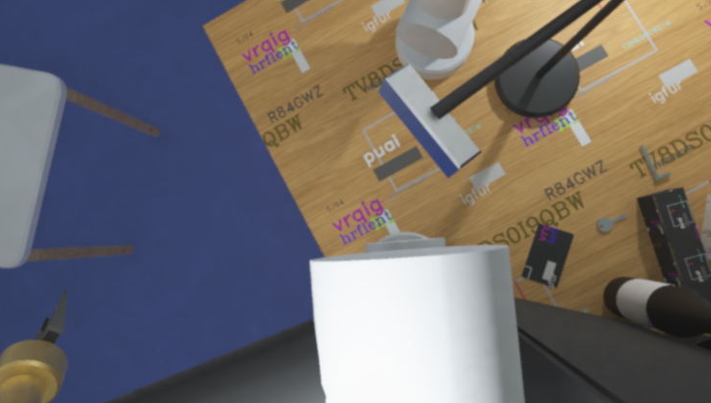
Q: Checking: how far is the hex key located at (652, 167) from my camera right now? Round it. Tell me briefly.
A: 0.71 m, roughly.
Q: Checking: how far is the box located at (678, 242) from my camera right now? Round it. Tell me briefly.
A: 0.66 m, roughly.
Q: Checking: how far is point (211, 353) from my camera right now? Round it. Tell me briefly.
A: 1.40 m, roughly.
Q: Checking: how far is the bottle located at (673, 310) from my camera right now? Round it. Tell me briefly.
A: 0.55 m, roughly.
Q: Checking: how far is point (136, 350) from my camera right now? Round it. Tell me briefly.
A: 1.41 m, roughly.
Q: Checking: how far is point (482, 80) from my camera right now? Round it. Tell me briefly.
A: 0.36 m, roughly.
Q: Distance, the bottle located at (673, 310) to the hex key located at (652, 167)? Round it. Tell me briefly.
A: Around 0.25 m.
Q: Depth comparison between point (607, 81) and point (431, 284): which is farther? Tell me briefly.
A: Point (607, 81) is further away.
